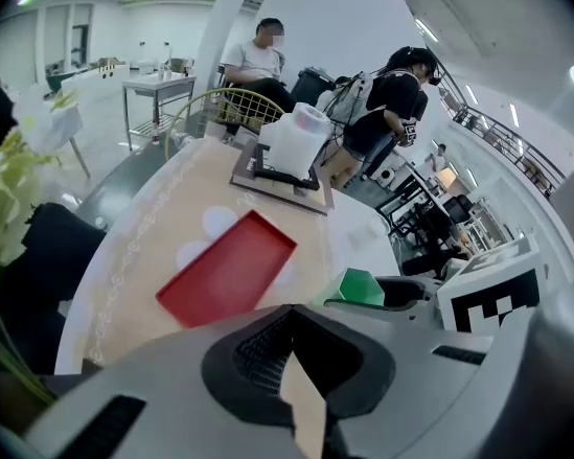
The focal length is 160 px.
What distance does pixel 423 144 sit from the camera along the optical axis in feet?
8.06

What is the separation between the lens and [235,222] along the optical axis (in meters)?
0.27

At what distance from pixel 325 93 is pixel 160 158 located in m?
1.93

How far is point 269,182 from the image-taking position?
1.029ft

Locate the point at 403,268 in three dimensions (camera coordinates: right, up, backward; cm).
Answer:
(122.6, -41.3, -142.0)

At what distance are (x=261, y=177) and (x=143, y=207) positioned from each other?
221mm

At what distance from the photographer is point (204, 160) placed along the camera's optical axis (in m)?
0.31

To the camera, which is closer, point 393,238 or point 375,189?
point 393,238

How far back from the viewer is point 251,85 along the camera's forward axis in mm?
929

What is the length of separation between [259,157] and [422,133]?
13.082ft

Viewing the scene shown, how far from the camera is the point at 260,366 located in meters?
0.07

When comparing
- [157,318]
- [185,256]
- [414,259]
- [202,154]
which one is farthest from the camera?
[414,259]

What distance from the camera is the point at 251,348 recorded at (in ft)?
0.21

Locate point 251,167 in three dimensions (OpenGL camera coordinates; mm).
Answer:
(-75, 129, -314)

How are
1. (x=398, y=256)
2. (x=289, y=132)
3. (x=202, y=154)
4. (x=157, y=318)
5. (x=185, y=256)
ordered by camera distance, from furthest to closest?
(x=398, y=256), (x=202, y=154), (x=289, y=132), (x=185, y=256), (x=157, y=318)

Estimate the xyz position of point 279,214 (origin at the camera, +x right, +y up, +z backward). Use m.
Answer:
(-0.015, 0.030, -0.316)

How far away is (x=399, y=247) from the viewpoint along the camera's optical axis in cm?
181.9

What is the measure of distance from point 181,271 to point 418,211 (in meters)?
2.65

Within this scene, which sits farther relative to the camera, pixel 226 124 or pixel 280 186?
pixel 226 124

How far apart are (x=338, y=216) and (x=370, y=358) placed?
1.216 feet

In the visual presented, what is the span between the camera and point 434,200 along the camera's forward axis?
4.438 feet

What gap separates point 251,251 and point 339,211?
0.27m

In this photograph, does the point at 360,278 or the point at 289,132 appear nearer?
the point at 360,278
